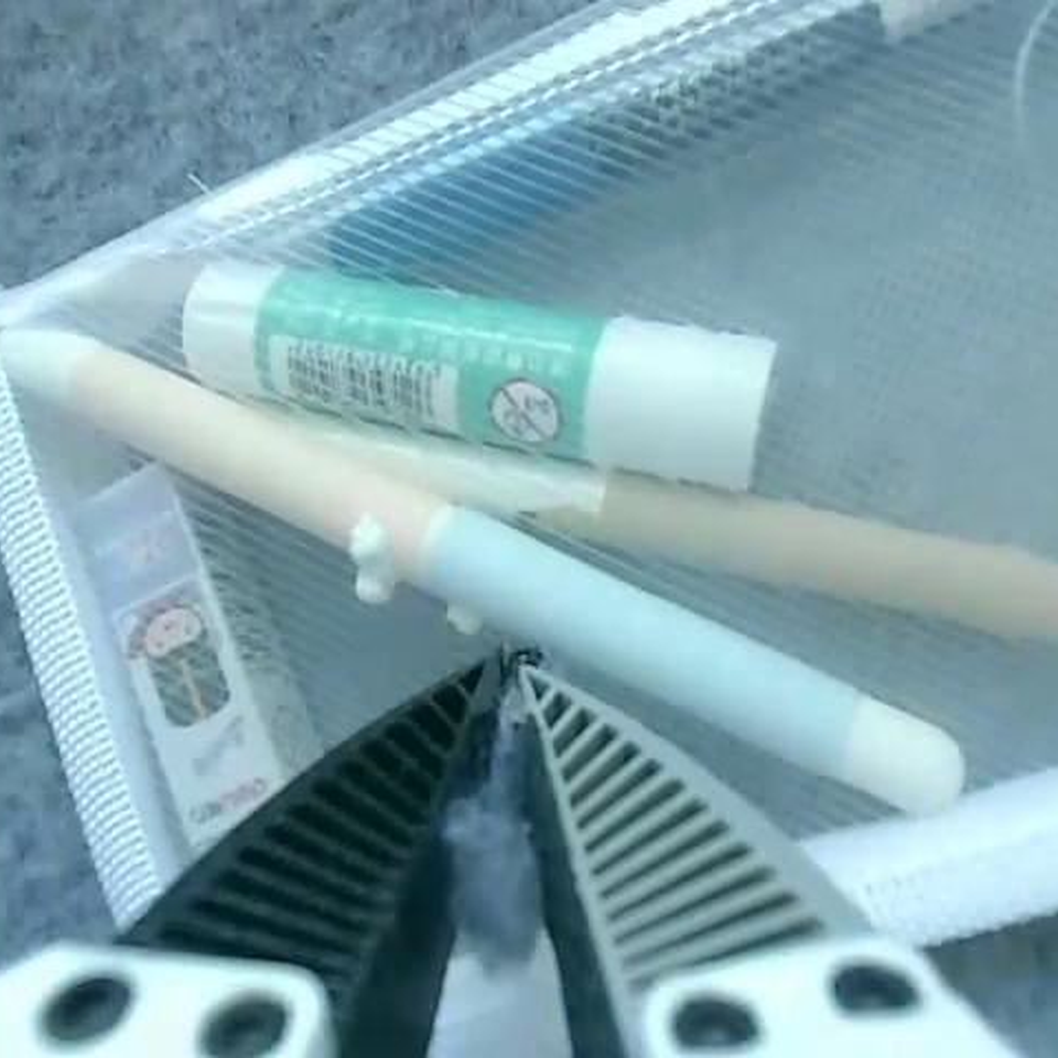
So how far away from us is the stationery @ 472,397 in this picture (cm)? 15.3
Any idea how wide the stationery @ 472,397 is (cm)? 2.2
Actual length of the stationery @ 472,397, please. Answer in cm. 9.6
